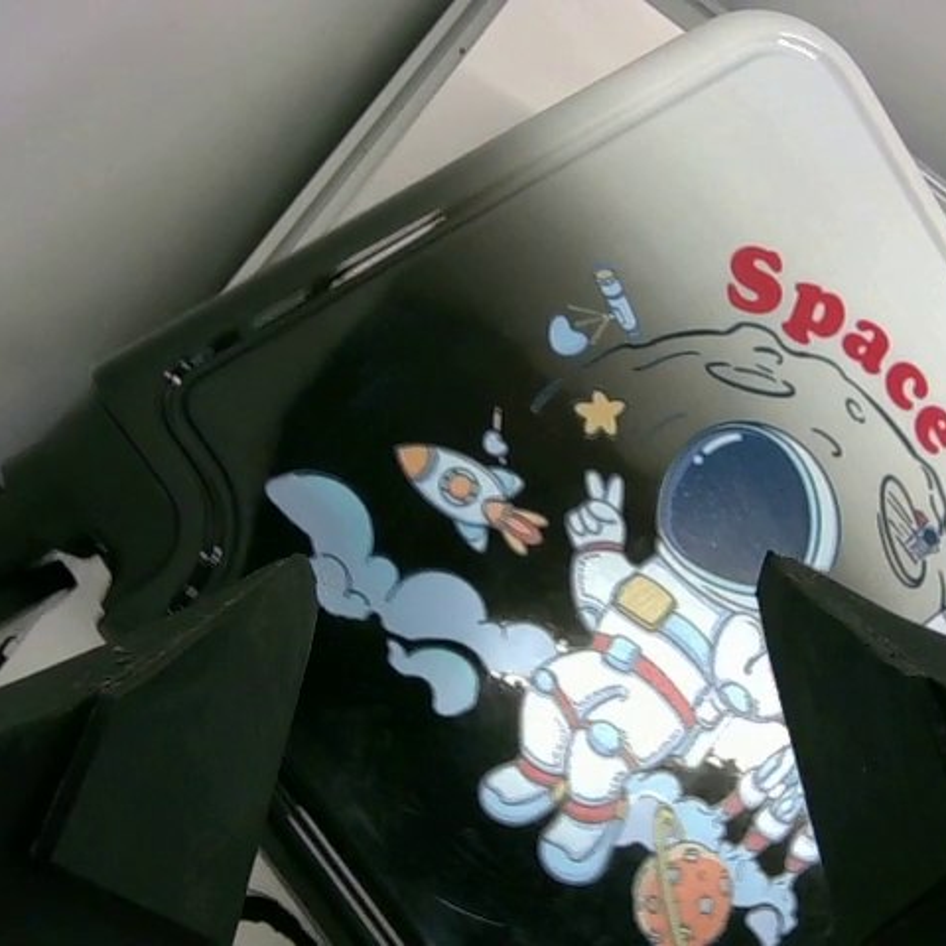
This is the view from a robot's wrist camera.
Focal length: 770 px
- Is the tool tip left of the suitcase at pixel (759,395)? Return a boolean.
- true
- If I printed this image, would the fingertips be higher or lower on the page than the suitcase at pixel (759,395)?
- lower
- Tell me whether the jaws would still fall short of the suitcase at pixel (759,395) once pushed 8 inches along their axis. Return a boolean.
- false
